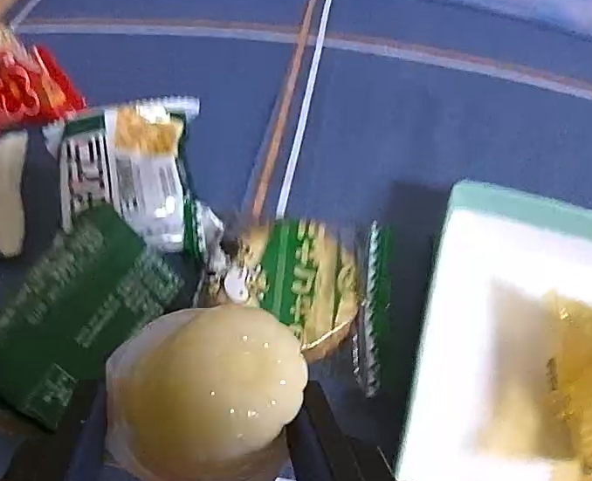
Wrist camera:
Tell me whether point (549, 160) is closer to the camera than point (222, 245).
nope

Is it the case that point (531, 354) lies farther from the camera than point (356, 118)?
nope

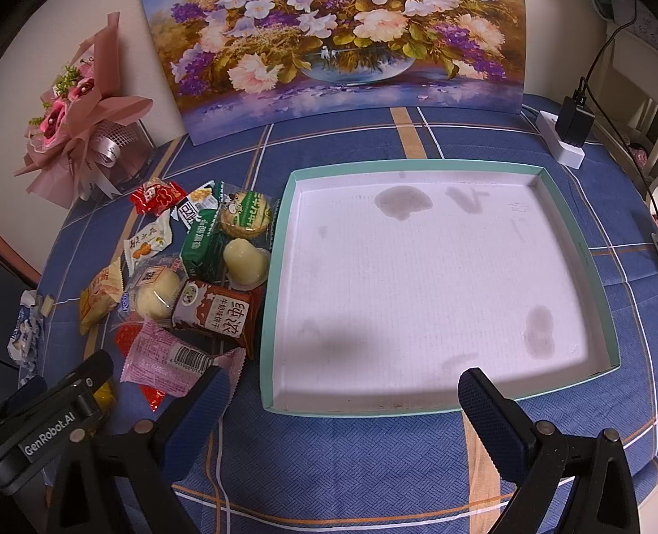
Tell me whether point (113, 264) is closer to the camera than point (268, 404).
nope

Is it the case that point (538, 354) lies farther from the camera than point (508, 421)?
yep

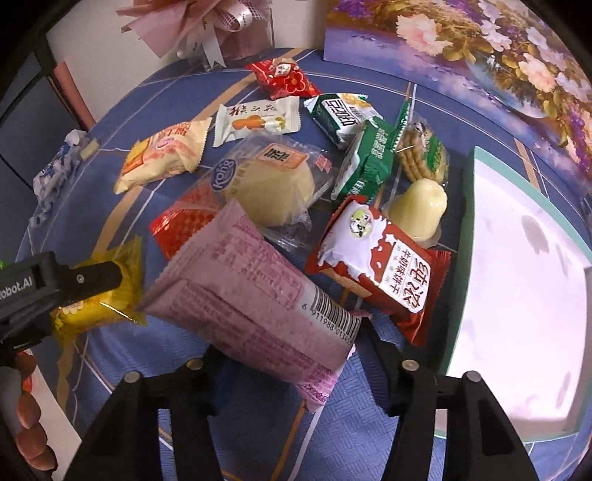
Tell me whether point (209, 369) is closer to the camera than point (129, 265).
yep

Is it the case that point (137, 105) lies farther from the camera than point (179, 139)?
yep

